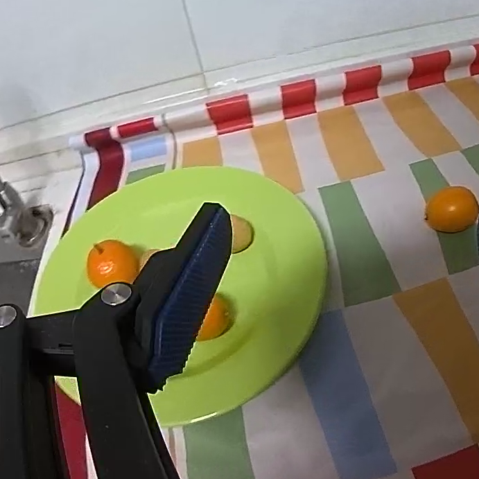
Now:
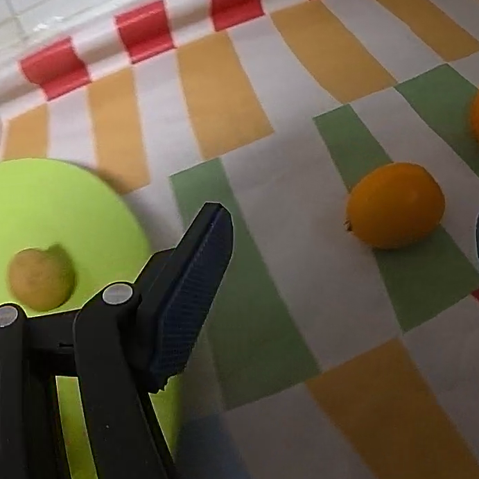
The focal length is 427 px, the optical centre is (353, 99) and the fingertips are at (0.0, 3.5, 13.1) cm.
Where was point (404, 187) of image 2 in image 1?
[456, 199]
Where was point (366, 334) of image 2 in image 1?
[428, 273]
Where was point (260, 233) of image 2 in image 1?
[372, 219]
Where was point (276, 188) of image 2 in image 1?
[383, 198]
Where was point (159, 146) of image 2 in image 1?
[308, 170]
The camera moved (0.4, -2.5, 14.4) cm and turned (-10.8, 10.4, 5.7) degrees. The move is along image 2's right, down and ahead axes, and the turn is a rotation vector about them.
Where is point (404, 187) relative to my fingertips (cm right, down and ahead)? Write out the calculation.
Match in image 1: (456, 199)
Lens distortion: small
With the camera's turn undone = (456, 199) rotated by (10.8, -10.4, -5.7) degrees = (380, 109)
Disparity in y = 109 - 187 = -78 px
Pixels from centre = 109 - 99 = 10 px
Depth = (focal length * move down - pixels from centre * move ahead) / disparity = (427 * (-2.5) - 10 * 14.4) / (-78) = (-1067.5 - 144) / (-78) = -1211.5 / (-78) = 15.5 cm
Right of the camera = (x - centre x) * depth / focal length = (404 - 353) * 15.5 / 427 = 1.9 cm
Down from the camera = (y - centre y) * depth / focal length = (187 - 99) * 15.5 / 427 = 3.2 cm
Offset = (right, down, depth) - fingertips = (1.9, 3.2, 15.5) - (0.0, 3.5, 13.1) = (1.9, -0.3, 2.4) cm
Between the fingers? no
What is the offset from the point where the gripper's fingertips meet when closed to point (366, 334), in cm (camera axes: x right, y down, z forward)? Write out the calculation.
Match in image 1: (428, 273)
Lens distortion: noticeable, but triangulation still works here
With the camera's turn undone = (428, 273) rotated by (10.8, -10.4, -5.7) degrees = (360, 179)
Disparity in y = 179 - 334 = -155 px
Pixels from centre = 179 - 99 = 80 px
Depth = (focal length * move down - pixels from centre * move ahead) / disparity = (427 * (-2.5) - 80 * 14.4) / (-155) = (-1067.5 - 1152) / (-155) = -2219.5 / (-155) = 14.3 cm
Right of the camera ≈ 0.5 cm
Down from the camera ≈ 8.8 cm
Offset = (right, down, depth) - fingertips = (0.5, 8.8, 14.3) - (0.0, 3.5, 13.1) = (0.5, 5.3, 1.2) cm
Between the fingers? no
